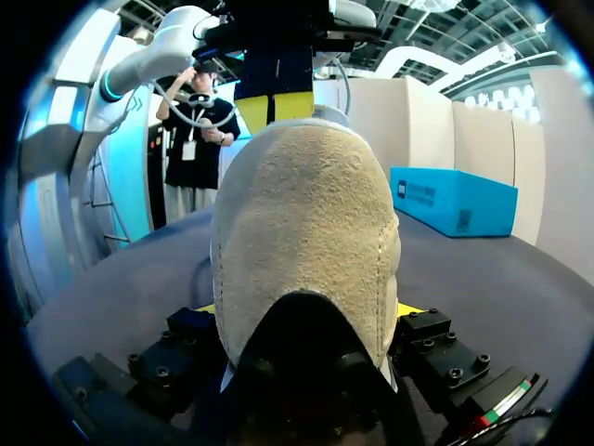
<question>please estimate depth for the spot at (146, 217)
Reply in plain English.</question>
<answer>It's 1832 mm away.</answer>
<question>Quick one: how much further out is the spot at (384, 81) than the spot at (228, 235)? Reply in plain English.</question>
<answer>1297 mm behind.</answer>
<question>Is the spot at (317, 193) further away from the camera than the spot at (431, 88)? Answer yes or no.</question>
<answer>No</answer>
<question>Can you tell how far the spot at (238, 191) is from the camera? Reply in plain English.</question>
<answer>It's roughly 69 mm from the lens.</answer>
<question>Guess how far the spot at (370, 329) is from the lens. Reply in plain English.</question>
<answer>The depth is 63 mm.</answer>
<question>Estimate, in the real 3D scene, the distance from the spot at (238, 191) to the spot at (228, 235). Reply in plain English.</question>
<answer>My estimate is 17 mm.</answer>
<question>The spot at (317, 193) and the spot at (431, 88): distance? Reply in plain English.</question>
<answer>I'd say 2243 mm.</answer>
